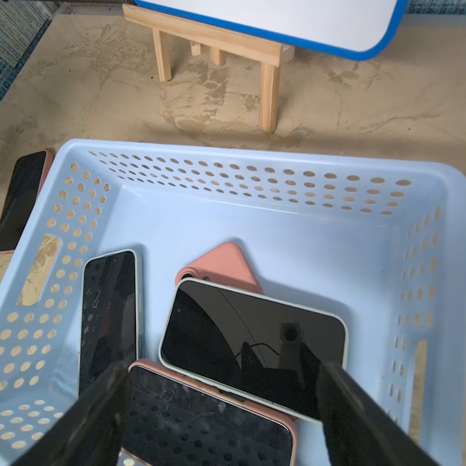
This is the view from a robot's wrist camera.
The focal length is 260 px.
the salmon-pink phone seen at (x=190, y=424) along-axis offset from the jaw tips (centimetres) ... 6.5
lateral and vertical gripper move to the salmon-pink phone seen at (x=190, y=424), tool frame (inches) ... left 1.1, down 5.7
